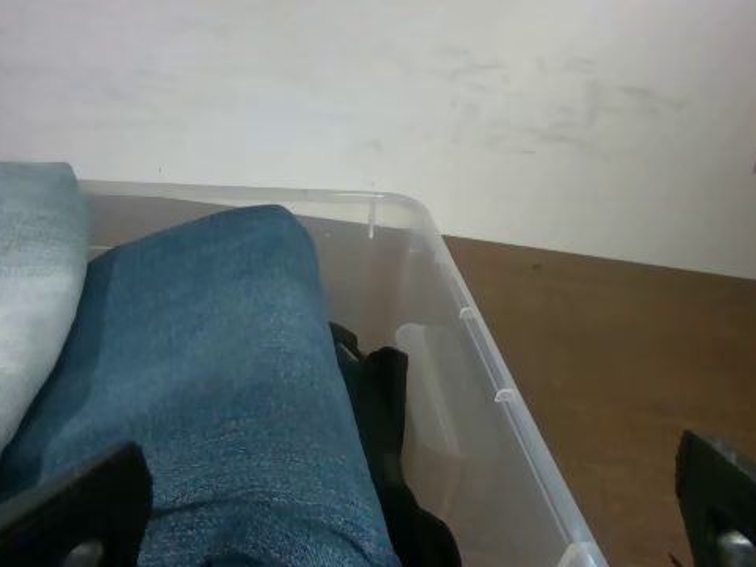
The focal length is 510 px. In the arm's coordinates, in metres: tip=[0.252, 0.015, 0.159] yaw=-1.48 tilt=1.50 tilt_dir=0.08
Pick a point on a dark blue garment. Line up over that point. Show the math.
Dark blue garment: pixel (232, 378)
Going straight down, the gripper lands: below the picture
Offset right in the picture ≈ -0.048 m
Offset up in the picture ≈ 0.060 m
Picture right, in the arm's axes = (cos(yaw), sin(yaw)) = (cos(-1.48), sin(-1.48)) = (0.091, -0.996)
Picture up, in the arm's axes = (-sin(yaw), cos(yaw)) = (0.996, 0.091)
Move = offset right * picture right + offset up * picture up = -0.048 * (0.091, -0.996) + 0.060 * (0.996, 0.091) = (0.055, 0.053) m
Target = tip + move = (0.252, 0.015) + (0.055, 0.053) = (0.307, 0.068) m
Length of the move = sqrt(0.055^2 + 0.053^2) = 0.076 m
Lined up before moving (within 0.02 m)? 0.076 >= 0.02, so no
